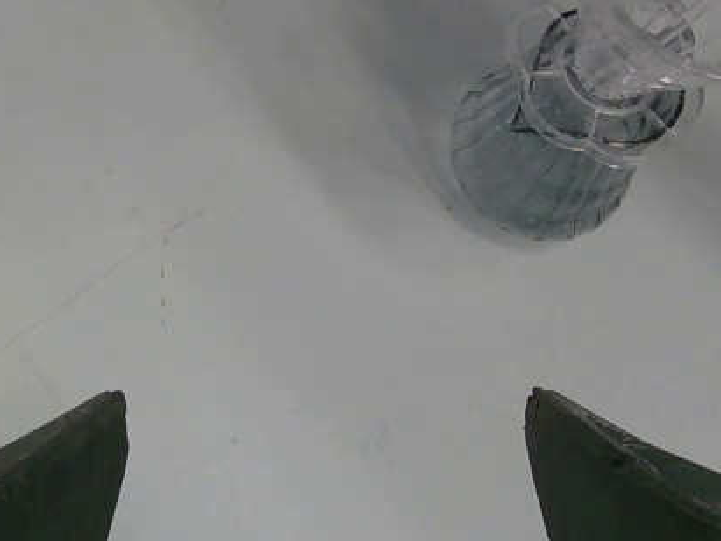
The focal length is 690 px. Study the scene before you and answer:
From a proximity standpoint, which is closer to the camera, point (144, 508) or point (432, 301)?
point (144, 508)

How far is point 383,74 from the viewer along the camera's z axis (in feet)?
1.413

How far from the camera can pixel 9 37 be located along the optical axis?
0.392 m

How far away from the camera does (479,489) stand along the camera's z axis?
36.1 centimetres

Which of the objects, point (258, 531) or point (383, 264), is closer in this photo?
point (258, 531)

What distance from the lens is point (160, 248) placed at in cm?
37.0

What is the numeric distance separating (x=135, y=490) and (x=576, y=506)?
0.266 meters

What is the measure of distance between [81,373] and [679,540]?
12.45 inches

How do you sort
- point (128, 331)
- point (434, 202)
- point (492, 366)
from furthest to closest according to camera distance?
point (434, 202)
point (492, 366)
point (128, 331)

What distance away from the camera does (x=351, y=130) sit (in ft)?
1.359

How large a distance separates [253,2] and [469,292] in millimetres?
220

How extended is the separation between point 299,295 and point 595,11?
197 mm

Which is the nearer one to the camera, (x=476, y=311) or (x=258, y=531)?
(x=258, y=531)

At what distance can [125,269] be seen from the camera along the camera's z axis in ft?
1.189

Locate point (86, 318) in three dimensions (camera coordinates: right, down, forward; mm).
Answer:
(-143, 25, 351)

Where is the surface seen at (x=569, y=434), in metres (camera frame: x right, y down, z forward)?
(0.038, 0.030, 0.123)

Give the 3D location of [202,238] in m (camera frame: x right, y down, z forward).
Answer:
(-0.087, -0.018, 0.376)

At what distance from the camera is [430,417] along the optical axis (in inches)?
14.52

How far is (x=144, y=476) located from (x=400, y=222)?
0.648 feet

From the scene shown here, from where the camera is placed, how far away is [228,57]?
415 mm

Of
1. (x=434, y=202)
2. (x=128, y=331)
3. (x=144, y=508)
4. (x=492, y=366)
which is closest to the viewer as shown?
(x=144, y=508)

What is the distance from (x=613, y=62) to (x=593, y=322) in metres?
0.166

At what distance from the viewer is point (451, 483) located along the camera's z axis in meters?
0.360
